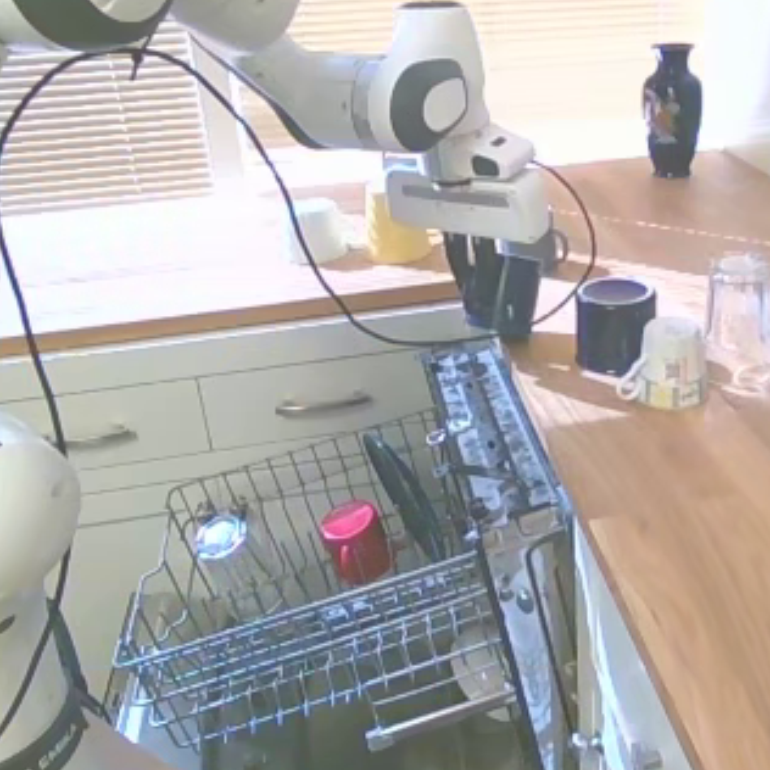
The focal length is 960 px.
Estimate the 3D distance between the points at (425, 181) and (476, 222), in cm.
7.5
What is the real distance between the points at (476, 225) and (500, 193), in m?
0.057
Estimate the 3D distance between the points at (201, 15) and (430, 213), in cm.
42.2
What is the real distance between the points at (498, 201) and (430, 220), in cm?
10.2
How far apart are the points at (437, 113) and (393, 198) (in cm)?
20.8
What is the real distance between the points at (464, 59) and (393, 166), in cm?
17.3
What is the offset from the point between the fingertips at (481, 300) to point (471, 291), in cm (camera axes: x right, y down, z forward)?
-1.1, -1.1, -0.9
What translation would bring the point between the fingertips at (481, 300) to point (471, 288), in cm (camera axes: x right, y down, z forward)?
-1.1, -1.4, -1.0
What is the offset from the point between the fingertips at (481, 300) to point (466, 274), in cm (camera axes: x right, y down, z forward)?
-1.6, -3.1, -2.4
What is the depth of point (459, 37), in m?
0.955
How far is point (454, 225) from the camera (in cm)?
107.8
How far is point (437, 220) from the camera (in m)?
1.088
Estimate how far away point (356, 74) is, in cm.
91.5
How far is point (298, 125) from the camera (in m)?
0.956
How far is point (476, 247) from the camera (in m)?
1.087
